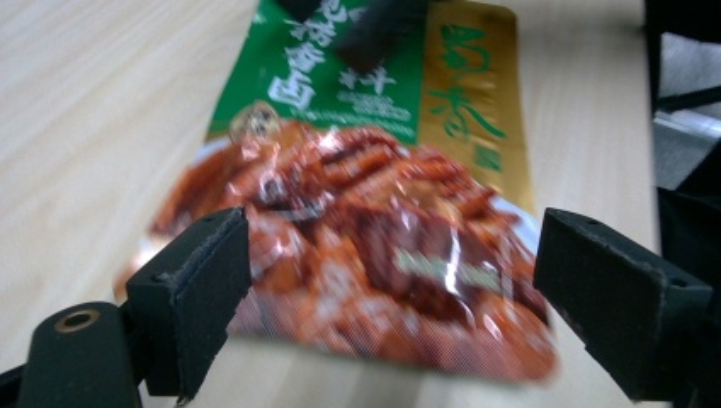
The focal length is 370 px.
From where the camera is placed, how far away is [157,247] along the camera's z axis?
0.151 metres

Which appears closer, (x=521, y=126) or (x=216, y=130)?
(x=216, y=130)

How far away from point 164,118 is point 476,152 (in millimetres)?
159

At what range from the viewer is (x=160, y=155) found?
0.570 feet

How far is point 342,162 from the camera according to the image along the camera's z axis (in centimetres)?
16.6

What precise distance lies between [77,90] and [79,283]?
10.8 centimetres

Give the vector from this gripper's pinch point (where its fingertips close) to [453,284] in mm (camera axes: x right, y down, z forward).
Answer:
(26, 24, 30)

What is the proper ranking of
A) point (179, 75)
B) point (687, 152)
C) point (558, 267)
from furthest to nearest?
point (687, 152), point (179, 75), point (558, 267)

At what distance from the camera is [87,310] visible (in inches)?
2.49

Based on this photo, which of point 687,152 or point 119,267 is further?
point 687,152

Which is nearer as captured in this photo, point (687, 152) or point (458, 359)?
point (458, 359)

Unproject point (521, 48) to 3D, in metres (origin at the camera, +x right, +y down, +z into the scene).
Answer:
(0.105, -0.102, 0.241)

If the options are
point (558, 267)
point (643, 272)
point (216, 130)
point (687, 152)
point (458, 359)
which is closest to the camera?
point (643, 272)

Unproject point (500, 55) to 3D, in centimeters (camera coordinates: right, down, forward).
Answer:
(8.7, -9.3, 22.8)

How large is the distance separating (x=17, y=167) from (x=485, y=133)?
222mm

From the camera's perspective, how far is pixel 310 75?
0.195 metres

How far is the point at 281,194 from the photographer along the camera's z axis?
0.507 feet

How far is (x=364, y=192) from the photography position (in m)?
0.158

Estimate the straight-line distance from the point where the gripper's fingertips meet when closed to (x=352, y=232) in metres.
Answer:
0.038

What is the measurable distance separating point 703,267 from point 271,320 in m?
0.288

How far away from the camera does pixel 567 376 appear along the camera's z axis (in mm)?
142

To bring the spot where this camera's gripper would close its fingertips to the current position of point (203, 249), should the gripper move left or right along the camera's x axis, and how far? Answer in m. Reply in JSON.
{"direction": "left", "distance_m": 0.041}

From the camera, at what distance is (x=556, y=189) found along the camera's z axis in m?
0.186

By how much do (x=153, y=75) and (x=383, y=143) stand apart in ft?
0.434

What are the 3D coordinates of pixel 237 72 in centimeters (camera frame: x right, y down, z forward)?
(-6.6, -7.0, 19.6)

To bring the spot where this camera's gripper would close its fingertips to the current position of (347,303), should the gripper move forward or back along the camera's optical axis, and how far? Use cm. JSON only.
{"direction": "forward", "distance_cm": 2.4}

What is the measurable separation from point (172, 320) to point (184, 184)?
0.374ft
